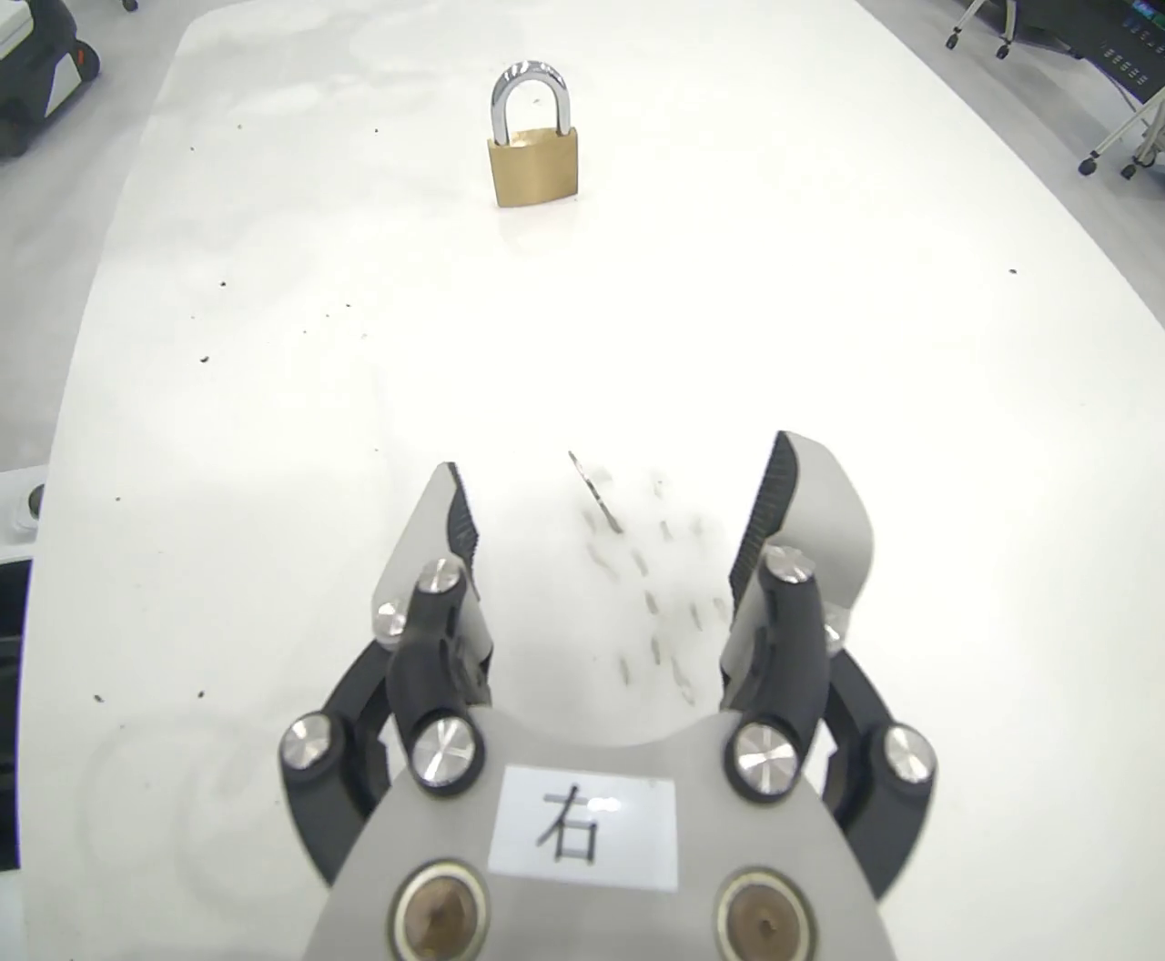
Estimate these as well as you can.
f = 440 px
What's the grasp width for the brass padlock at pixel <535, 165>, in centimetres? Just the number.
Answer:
3.9
